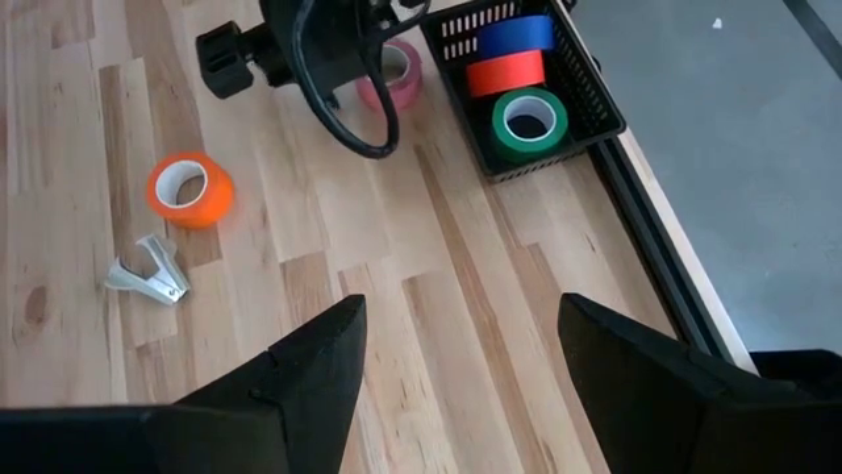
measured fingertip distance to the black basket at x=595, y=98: 281mm
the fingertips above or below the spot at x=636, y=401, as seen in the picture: above
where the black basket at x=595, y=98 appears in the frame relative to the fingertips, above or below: above
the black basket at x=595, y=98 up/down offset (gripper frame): up 41mm
